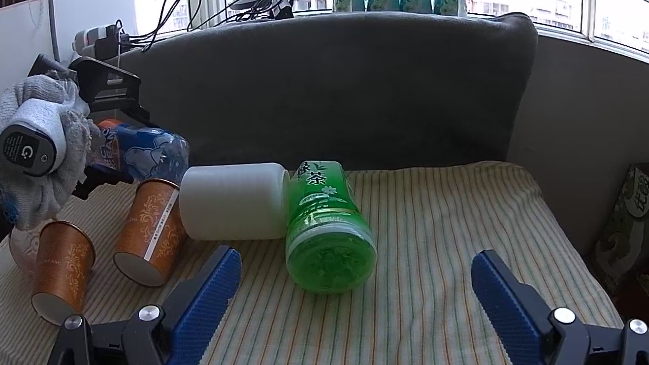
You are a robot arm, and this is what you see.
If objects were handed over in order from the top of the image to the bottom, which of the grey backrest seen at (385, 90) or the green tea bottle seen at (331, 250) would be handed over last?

the green tea bottle

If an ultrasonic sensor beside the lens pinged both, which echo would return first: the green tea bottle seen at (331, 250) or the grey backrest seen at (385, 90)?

the green tea bottle

